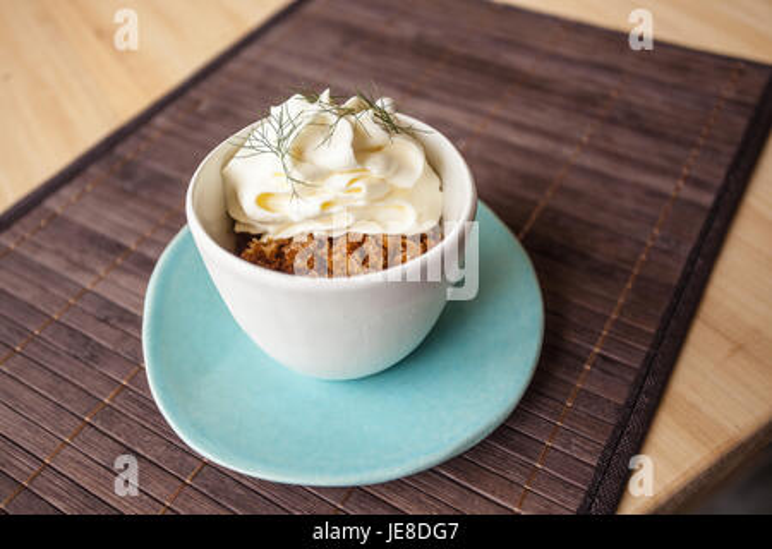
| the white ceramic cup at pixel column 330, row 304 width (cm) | 9 |
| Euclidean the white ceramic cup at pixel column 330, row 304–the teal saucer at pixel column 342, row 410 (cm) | 5 |
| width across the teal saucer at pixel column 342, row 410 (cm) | 14 |
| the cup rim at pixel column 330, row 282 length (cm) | 9 |
